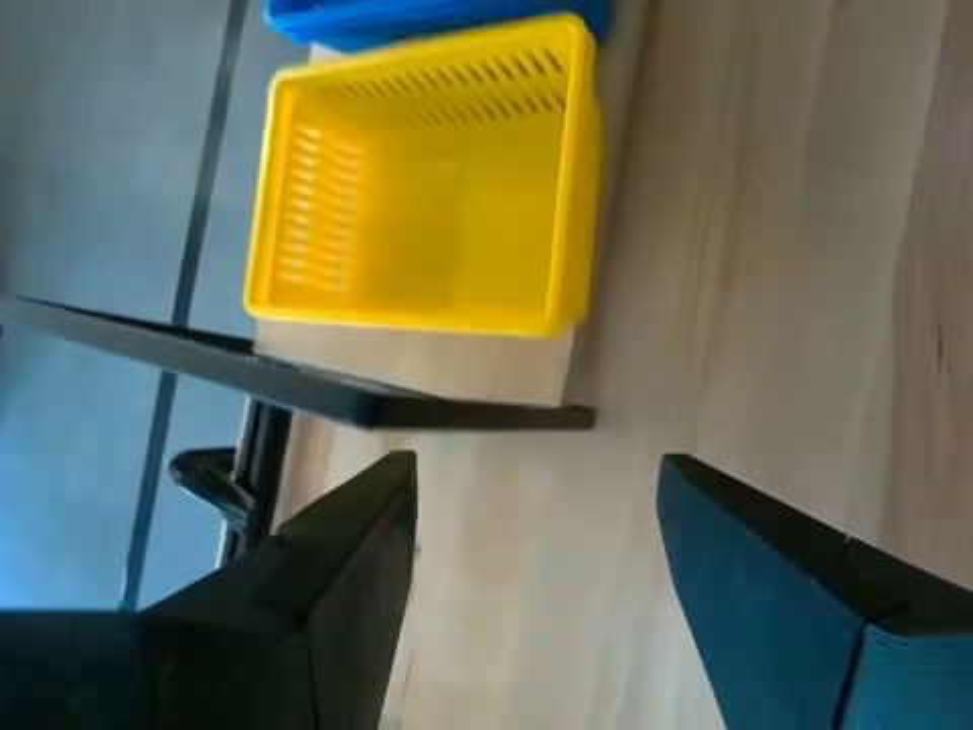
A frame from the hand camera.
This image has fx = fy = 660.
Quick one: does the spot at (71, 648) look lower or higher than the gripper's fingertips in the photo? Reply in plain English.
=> In the photo, the spot at (71, 648) appears lower than the gripper's fingertips.
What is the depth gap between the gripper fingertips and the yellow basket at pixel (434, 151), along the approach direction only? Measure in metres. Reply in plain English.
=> The yellow basket at pixel (434, 151) is 0.259 m ahead.
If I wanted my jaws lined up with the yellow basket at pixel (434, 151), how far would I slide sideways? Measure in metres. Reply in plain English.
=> About 0.040 m left, I think.
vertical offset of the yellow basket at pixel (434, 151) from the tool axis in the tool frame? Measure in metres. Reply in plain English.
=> A correction of 0.047 m up.
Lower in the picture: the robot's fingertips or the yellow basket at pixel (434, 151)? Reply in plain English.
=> In the picture, the robot's fingertips appear lower than the yellow basket at pixel (434, 151).
